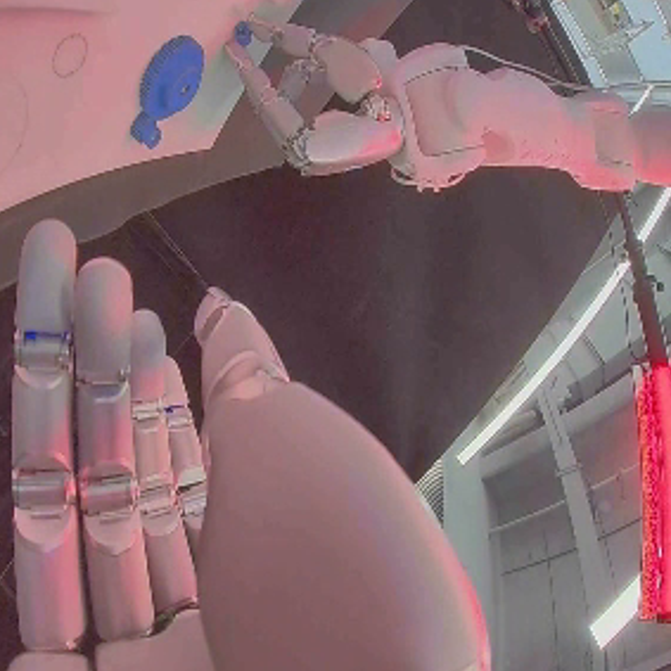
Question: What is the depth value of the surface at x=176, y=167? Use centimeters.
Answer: Relative to the camera, the surface at x=176, y=167 sits at a depth of 34.3 cm.

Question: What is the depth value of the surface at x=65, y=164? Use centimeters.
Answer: Relative to the camera, the surface at x=65, y=164 sits at a depth of 16.8 cm.

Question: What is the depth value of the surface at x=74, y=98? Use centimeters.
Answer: Relative to the camera, the surface at x=74, y=98 sits at a depth of 14.2 cm.

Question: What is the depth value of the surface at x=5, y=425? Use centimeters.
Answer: Relative to the camera, the surface at x=5, y=425 sits at a depth of 41.8 cm.

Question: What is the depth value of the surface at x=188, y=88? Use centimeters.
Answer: Relative to the camera, the surface at x=188, y=88 sits at a depth of 22.1 cm.

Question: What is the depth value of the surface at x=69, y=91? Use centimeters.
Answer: Relative to the camera, the surface at x=69, y=91 sits at a depth of 13.5 cm.

